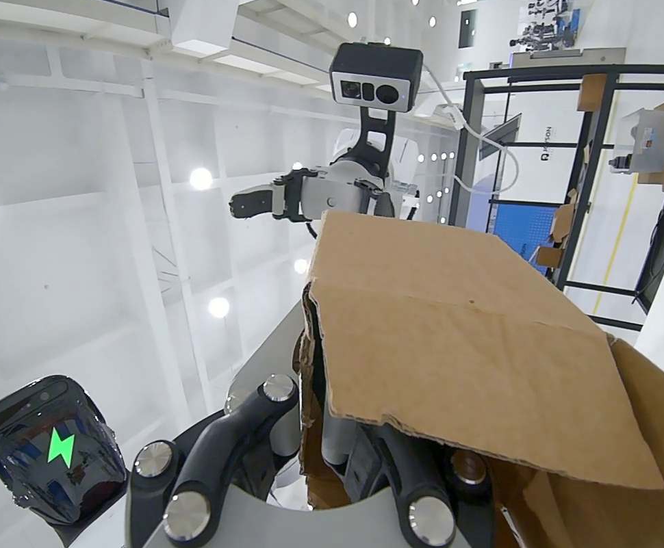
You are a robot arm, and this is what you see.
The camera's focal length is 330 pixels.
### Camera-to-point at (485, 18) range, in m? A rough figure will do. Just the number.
4.6

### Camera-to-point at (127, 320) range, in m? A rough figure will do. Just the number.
3.1

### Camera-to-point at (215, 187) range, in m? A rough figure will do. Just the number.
3.7

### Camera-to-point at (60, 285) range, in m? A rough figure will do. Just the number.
2.6

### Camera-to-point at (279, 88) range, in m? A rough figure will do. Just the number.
4.2

